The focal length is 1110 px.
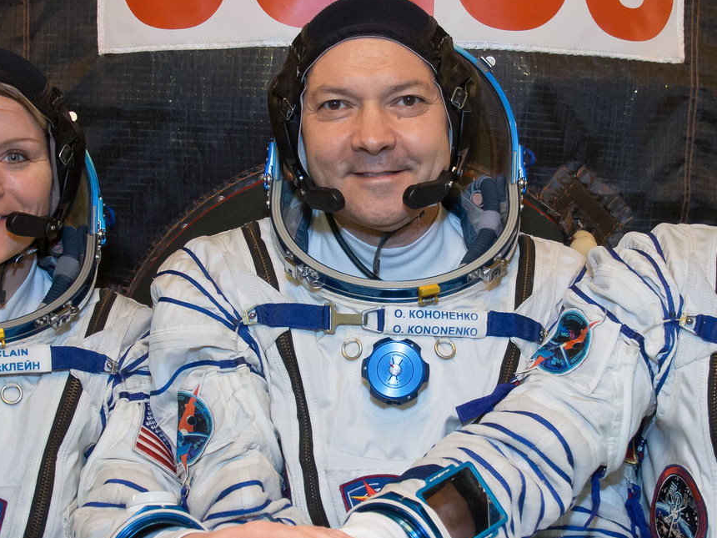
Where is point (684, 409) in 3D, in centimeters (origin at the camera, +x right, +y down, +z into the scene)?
(50, 22, 169)

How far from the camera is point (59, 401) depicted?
6.15 feet

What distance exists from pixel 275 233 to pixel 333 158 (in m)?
0.17

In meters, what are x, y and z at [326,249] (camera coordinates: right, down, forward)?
(-0.06, -0.03, 1.97)

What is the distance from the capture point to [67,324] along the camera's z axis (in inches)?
76.5

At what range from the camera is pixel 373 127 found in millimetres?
1843

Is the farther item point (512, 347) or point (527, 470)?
point (512, 347)

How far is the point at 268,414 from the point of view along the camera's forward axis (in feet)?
5.94

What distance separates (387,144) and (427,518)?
2.19 ft

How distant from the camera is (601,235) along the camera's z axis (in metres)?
2.59

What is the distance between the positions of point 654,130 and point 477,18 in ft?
1.61

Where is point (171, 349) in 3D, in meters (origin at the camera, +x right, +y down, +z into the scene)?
(-0.30, 0.13, 1.81)

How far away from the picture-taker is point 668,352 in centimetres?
171

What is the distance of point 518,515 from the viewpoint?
152 centimetres

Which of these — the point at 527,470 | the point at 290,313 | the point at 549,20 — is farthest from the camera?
the point at 549,20

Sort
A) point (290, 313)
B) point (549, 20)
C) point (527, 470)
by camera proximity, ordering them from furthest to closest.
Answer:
1. point (549, 20)
2. point (290, 313)
3. point (527, 470)

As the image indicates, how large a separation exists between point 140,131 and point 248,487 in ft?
3.91

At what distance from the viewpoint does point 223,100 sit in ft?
8.28

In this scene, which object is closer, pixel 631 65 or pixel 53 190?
pixel 53 190

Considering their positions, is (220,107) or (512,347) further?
(220,107)

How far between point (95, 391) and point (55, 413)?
8 cm

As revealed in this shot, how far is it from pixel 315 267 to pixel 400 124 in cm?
28

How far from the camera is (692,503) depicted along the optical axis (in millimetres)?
1665
